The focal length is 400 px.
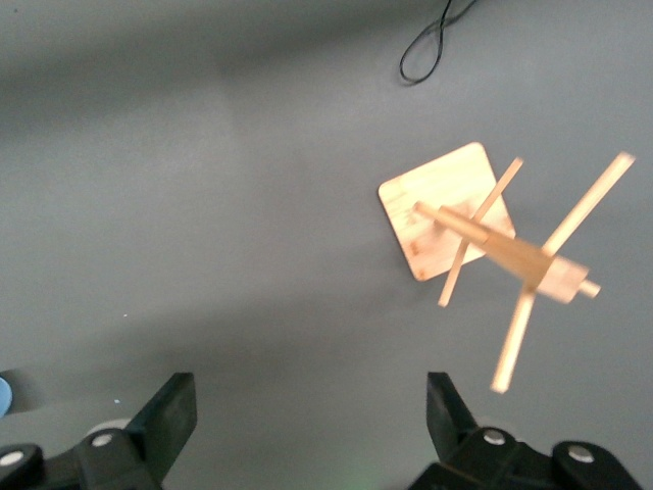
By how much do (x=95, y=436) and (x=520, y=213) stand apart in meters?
0.604

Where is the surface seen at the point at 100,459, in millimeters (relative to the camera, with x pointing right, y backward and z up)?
(-58, -100, -54)

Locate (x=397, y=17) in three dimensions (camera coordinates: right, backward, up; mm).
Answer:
(94, -542, 316)

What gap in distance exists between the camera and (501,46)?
0.544 m

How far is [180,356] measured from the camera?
655mm

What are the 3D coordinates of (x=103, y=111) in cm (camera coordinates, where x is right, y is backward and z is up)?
(-33.5, -58.1, 20.0)

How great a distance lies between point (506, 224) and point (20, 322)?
797mm

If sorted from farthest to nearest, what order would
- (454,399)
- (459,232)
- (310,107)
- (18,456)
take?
(310,107)
(459,232)
(454,399)
(18,456)

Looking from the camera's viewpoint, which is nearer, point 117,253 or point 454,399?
point 454,399

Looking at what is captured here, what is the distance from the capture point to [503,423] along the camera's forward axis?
0.658 m

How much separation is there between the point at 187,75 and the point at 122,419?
1.907ft

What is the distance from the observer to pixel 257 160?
0.587 m

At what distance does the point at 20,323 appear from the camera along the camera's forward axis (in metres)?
0.653

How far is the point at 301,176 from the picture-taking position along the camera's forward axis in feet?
1.932

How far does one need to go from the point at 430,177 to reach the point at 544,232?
0.645 ft

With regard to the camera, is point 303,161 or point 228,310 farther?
point 228,310

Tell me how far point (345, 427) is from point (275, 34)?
626 mm

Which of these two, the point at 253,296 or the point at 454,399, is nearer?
the point at 454,399

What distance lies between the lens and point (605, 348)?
625 millimetres

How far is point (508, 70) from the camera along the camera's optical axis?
55.0cm

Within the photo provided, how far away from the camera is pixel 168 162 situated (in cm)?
59.2

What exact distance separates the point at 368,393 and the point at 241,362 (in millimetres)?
218

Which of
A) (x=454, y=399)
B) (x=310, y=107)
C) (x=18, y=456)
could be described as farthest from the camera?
(x=310, y=107)
